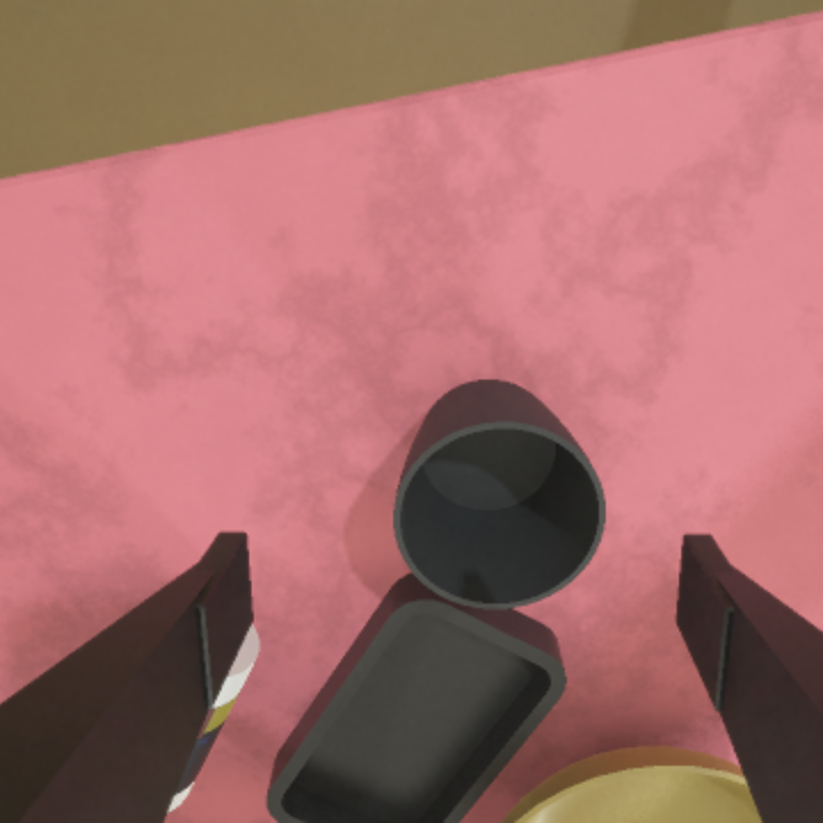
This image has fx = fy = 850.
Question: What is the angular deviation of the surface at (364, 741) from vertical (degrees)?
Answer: around 90°

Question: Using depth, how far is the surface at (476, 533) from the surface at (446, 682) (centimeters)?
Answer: around 8 centimetres

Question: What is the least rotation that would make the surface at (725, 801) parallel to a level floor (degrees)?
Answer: around 31°

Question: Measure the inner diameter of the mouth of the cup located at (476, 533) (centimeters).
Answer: around 6 centimetres

